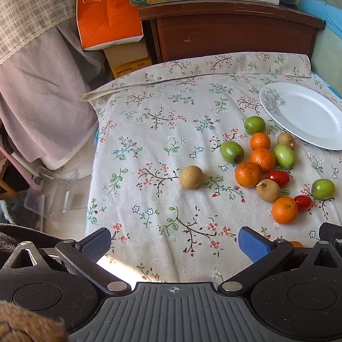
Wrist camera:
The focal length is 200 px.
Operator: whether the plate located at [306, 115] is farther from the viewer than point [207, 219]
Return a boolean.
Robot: true
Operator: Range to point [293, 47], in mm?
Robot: 381 millimetres from the camera.
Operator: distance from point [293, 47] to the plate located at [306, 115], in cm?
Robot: I'd say 26.9 centimetres.
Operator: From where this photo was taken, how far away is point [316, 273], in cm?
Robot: The camera is 5.1 centimetres from point [316, 273].
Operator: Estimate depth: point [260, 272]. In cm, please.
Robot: It's about 6.2 centimetres away.
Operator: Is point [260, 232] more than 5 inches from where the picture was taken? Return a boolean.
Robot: true
